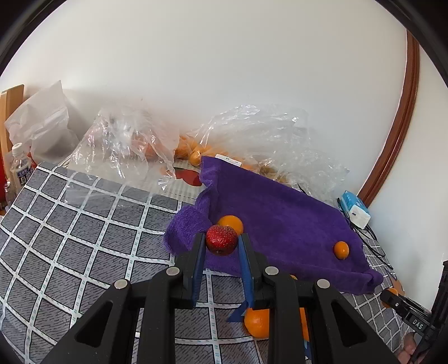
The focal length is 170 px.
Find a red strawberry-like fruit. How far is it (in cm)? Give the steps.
Position in the image: (221, 239)
Edge pixels: (219, 255), (223, 226)
Size in the image = √((223 - 219)² + (255 - 226)²) = 29 px
Real size ≈ 2.0 cm
Distance from the camera = focal length · real size / size in the image = 170 · 2.0 / 29 = 11.7 cm
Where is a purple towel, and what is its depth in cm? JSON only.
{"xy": [290, 226], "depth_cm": 29.0}
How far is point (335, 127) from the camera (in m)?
0.42
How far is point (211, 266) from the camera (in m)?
0.17
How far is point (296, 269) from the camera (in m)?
0.17
